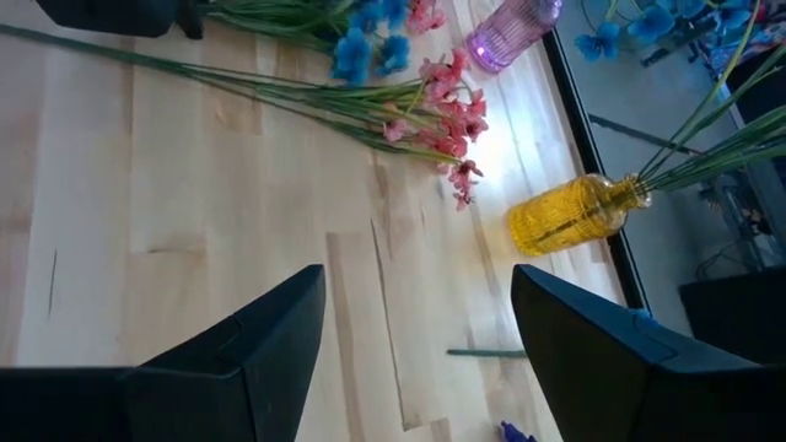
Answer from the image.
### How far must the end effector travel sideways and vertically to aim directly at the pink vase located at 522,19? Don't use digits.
fourteen centimetres right, eleven centimetres up

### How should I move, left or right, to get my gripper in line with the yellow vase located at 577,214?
right

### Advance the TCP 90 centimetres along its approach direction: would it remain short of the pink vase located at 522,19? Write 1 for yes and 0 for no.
0

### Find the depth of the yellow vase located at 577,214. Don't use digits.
thirty-eight centimetres

